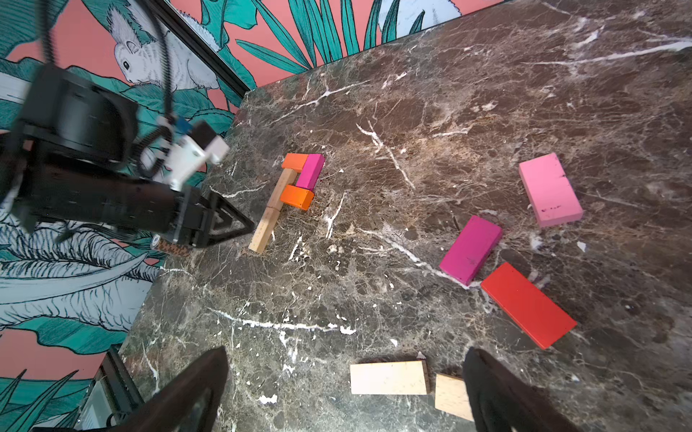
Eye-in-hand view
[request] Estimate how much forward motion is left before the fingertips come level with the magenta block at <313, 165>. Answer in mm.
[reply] 338
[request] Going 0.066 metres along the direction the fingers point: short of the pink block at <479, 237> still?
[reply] yes
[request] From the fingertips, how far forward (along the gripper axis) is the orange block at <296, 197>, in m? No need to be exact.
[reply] 0.31
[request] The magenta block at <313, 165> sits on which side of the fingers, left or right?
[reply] left
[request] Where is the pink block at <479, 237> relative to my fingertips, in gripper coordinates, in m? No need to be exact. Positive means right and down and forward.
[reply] [0.13, 0.03, 0.14]
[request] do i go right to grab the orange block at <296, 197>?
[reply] no
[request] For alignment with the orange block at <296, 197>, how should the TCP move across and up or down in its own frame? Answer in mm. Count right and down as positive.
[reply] [-79, 56]
